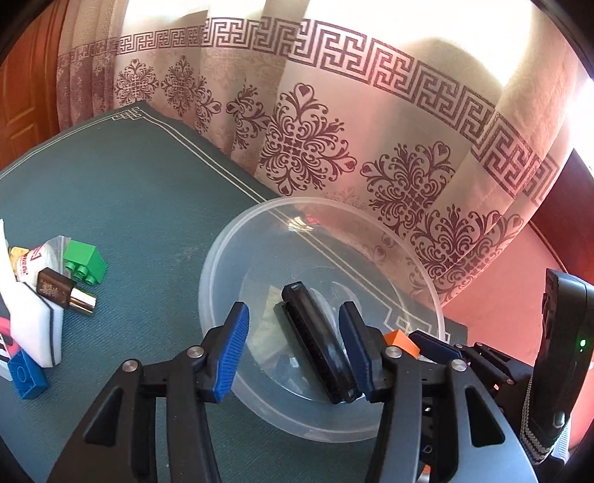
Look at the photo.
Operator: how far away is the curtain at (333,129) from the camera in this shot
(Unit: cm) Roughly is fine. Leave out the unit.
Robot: 22
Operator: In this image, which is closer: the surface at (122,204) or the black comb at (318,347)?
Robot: black comb at (318,347)
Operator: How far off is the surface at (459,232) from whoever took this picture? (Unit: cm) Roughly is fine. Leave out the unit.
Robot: 19
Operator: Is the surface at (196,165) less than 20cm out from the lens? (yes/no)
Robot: no
